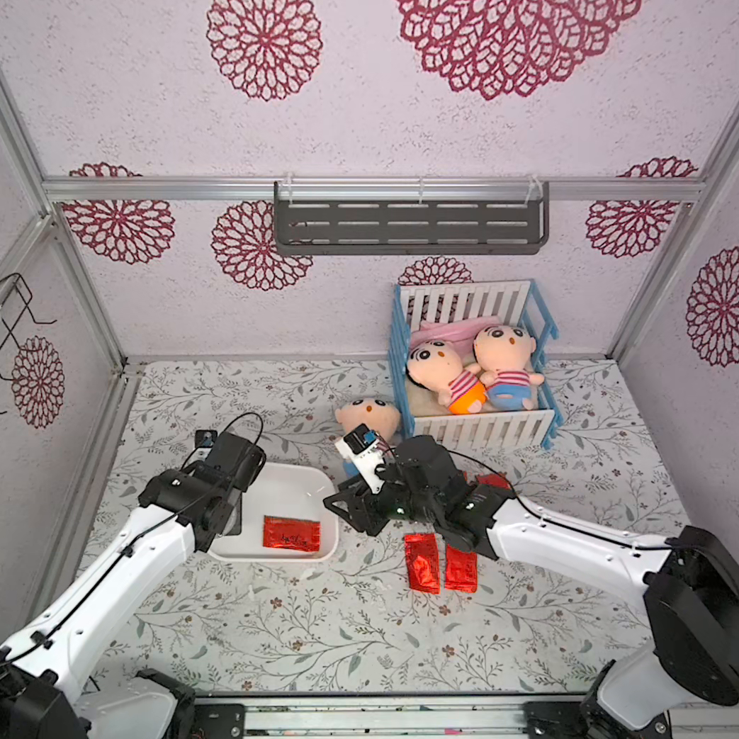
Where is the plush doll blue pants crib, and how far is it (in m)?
(506, 351), 1.027 m
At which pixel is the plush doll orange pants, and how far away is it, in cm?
(433, 365), 104.5 cm
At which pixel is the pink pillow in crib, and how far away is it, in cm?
(460, 333), 113.6 cm
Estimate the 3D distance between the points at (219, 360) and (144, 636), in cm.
62.3
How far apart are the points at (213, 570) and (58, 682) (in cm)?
51.3
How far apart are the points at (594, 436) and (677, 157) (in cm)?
53.6
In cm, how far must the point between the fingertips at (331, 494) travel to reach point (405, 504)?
14.6
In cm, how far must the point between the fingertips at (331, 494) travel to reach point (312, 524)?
15.4
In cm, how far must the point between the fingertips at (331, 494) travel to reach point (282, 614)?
22.7
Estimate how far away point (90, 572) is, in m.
0.479
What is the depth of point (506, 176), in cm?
96.0
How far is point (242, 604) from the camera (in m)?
0.881
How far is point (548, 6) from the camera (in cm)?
76.2
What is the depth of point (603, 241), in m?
1.073
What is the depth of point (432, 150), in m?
0.921
